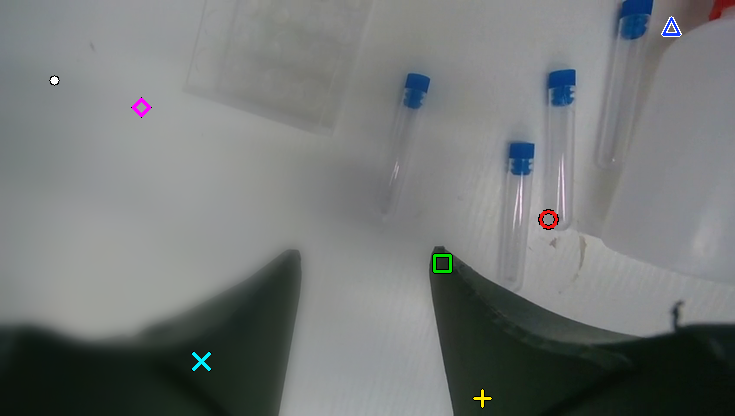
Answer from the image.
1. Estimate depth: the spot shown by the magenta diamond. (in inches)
Roughly 9 inches.
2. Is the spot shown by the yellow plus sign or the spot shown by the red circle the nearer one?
It looks like the spot shown by the yellow plus sign is nearer.
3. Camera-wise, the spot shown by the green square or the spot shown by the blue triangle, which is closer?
Closer: the spot shown by the green square
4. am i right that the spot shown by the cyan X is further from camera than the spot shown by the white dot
No
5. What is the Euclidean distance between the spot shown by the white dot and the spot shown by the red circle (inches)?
Roughly 12 inches in a straight line.
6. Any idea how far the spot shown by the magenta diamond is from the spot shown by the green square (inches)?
Just about 8 inches.
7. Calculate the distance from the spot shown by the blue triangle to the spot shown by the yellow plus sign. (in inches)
The distance is about 8 inches.
